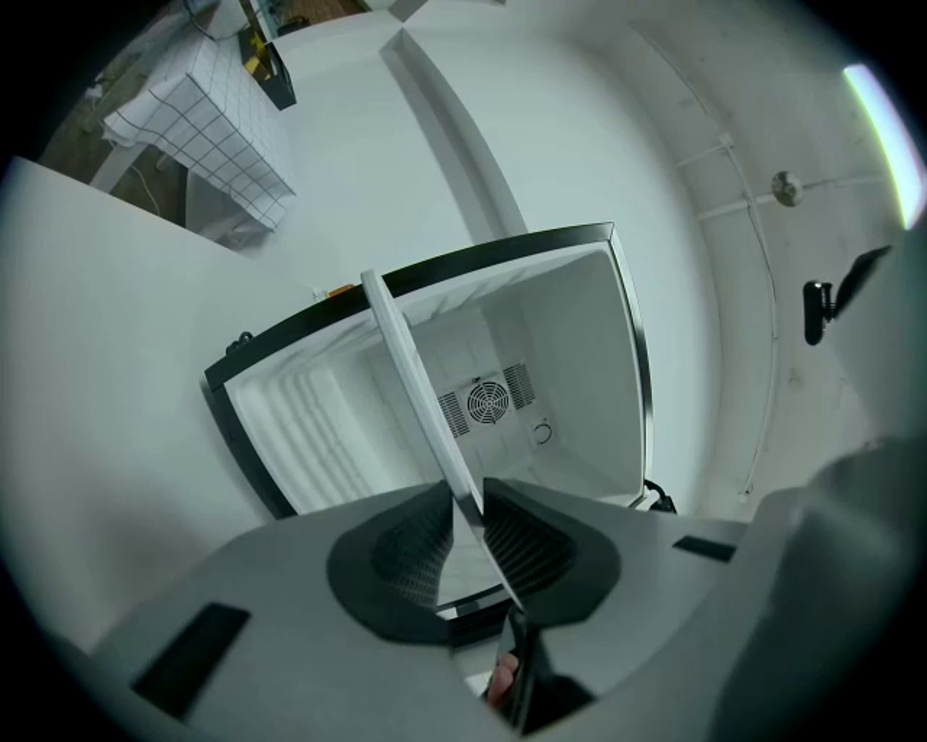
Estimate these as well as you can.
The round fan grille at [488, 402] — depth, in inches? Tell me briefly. In this image, the depth of the round fan grille at [488, 402] is roughly 17 in.
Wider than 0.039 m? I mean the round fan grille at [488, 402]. yes
